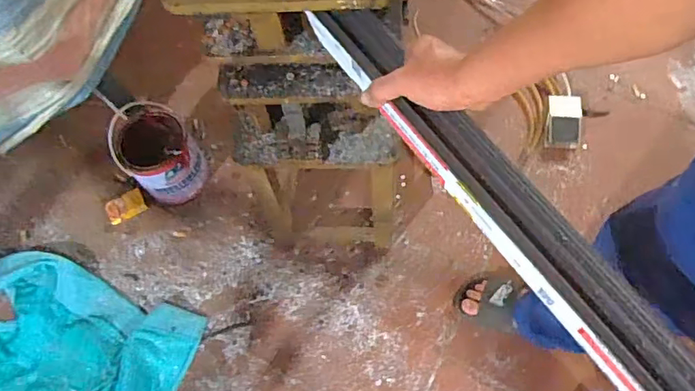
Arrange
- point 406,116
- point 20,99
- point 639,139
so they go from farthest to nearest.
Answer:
point 639,139 → point 20,99 → point 406,116

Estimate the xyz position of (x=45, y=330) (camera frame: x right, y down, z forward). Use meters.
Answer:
(-0.693, 0.310, 1.223)

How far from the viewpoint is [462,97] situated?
1.627 ft

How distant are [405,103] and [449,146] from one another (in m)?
0.064

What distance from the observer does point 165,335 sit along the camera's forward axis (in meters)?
1.202

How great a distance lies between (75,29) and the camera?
1.170m

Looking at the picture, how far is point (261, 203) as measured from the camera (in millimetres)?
1318

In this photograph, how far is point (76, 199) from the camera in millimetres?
1353

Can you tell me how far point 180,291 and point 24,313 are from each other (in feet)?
1.186

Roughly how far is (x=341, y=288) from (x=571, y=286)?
0.790 meters

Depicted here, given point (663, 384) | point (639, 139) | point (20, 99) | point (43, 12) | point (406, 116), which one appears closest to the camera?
point (663, 384)

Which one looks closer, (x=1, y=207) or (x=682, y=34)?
(x=682, y=34)

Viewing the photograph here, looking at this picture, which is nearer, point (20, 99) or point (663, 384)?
point (663, 384)

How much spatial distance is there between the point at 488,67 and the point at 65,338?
116.6 centimetres

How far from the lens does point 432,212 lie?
1.281 metres

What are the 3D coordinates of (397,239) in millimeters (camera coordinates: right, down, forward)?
(119, 104, 1266)

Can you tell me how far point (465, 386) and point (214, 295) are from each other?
597mm

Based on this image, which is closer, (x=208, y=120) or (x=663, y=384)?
(x=663, y=384)

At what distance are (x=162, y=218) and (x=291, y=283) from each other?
0.373m

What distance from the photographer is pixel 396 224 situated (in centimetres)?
128.0

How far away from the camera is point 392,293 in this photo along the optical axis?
1.211m

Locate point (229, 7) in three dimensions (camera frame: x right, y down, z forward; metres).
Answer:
(-0.125, -0.200, 0.567)

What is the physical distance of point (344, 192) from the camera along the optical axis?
131.9 centimetres
